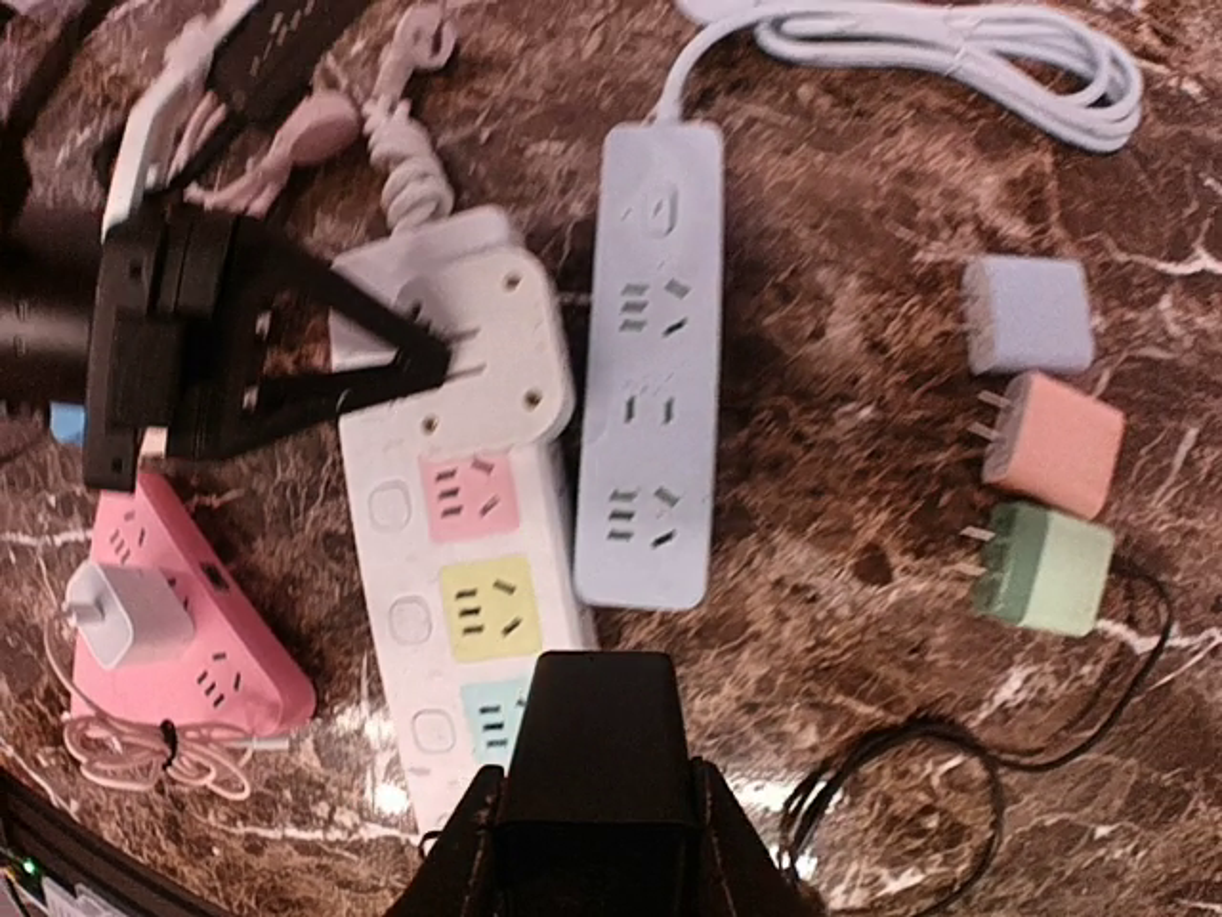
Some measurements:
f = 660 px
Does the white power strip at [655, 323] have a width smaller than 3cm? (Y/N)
N
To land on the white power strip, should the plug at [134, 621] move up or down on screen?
up
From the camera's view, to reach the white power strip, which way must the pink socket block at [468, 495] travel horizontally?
right
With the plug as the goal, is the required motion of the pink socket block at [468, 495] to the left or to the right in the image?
left
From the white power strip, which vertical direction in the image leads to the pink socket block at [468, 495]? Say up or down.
down
